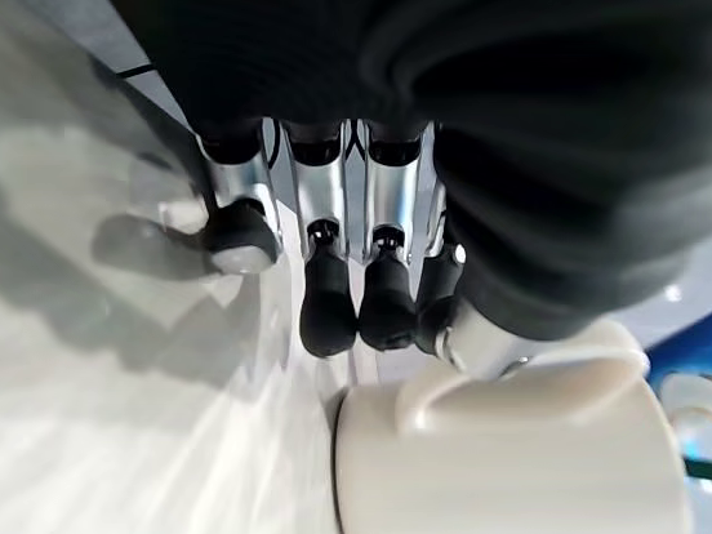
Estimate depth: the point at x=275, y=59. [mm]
~71 mm
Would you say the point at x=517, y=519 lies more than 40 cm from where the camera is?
no
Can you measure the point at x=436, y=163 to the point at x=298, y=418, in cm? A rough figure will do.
~12 cm
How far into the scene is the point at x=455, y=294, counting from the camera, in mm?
~105 mm
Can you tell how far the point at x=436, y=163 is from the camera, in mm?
~75 mm
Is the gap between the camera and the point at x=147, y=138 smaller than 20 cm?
yes
